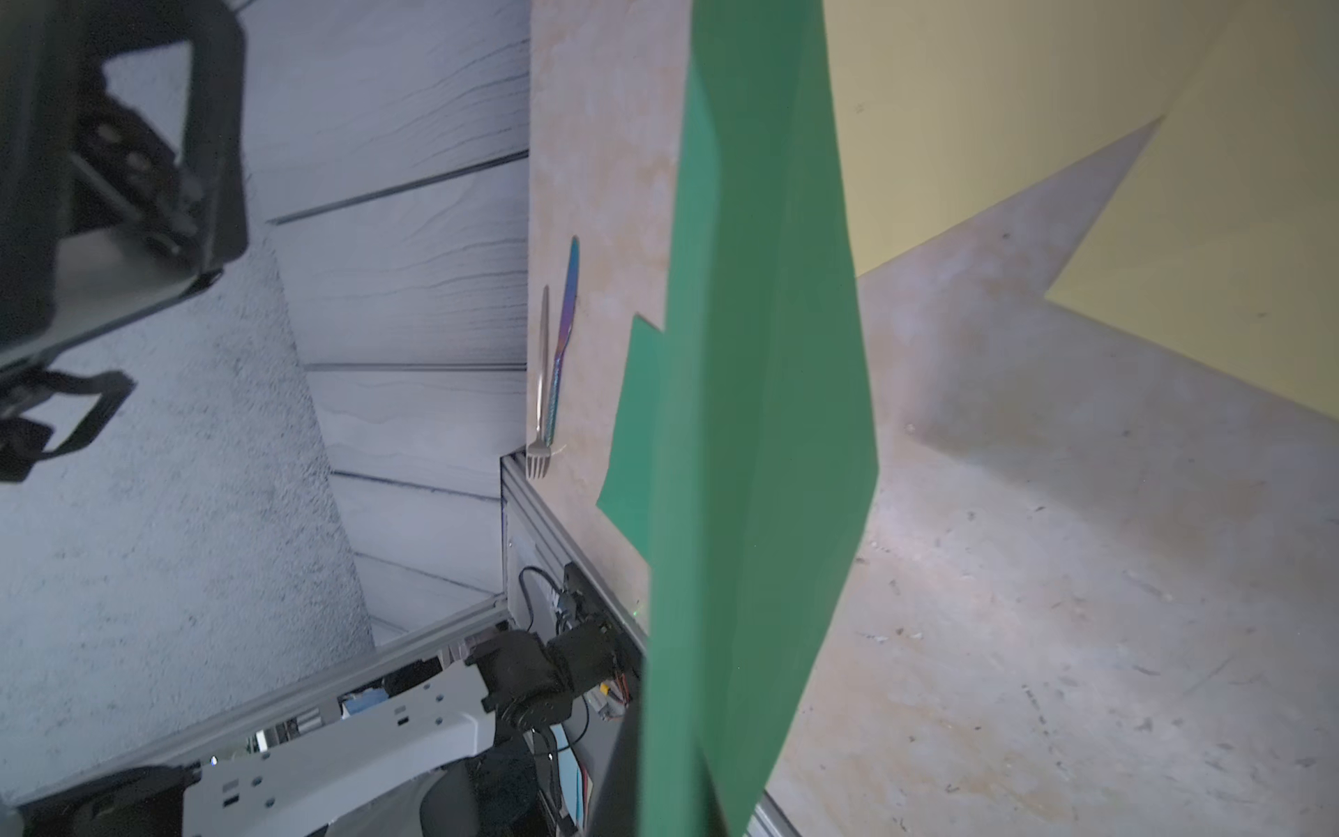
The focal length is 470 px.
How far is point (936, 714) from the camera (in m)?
0.247
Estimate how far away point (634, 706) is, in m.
0.086
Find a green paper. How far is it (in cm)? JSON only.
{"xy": [625, 495], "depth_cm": 44.7}
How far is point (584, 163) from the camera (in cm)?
39.0
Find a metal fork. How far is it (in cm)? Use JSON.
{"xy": [537, 451], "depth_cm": 56.0}
